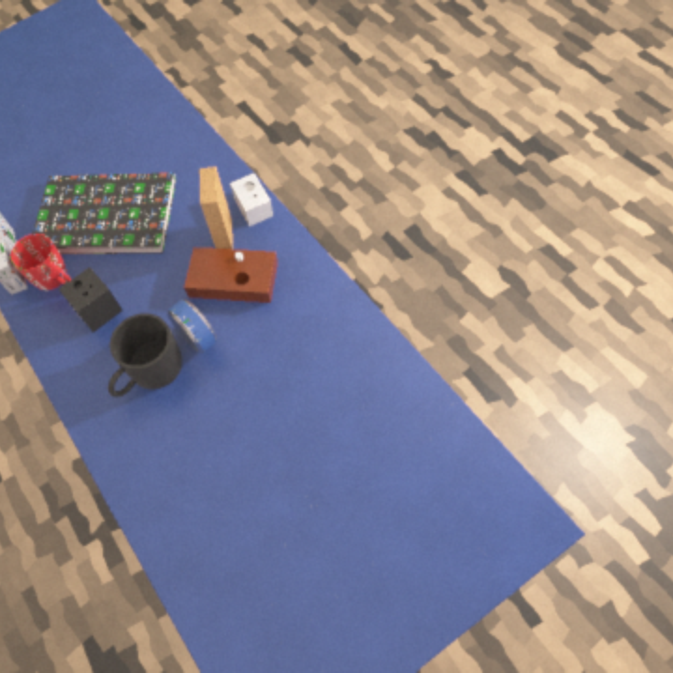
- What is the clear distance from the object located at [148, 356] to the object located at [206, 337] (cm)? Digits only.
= 1.3
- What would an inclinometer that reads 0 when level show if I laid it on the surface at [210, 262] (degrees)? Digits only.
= 0
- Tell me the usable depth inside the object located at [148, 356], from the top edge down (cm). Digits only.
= 7.6
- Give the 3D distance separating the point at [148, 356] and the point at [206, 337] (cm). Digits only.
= 11.5
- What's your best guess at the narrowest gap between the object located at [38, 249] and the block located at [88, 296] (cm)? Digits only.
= 2.4
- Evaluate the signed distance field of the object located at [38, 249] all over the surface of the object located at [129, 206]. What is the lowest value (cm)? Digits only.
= 1.3
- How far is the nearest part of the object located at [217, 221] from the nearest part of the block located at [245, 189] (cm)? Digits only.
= 2.2
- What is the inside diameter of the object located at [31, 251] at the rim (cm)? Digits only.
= 6.9
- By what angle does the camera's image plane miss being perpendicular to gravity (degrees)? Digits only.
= 28
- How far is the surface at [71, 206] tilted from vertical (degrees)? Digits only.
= 90
